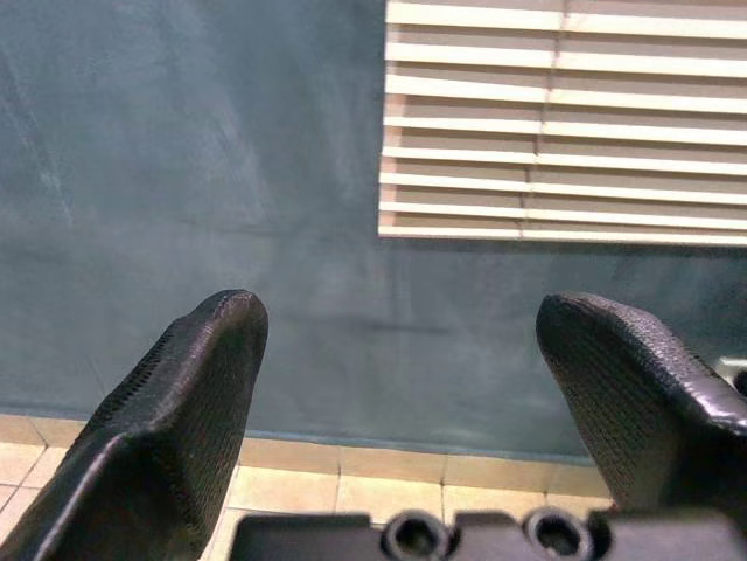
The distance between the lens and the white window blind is forty-one centimetres.
